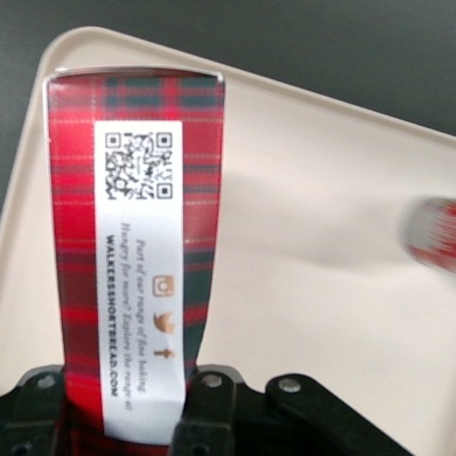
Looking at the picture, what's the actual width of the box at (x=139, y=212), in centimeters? It's about 3.5 centimeters across.
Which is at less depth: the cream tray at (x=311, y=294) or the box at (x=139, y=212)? The box is nearer the lens.
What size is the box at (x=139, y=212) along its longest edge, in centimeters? About 8.4 centimeters, I think.
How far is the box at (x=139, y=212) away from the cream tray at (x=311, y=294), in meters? About 0.284 meters apart.
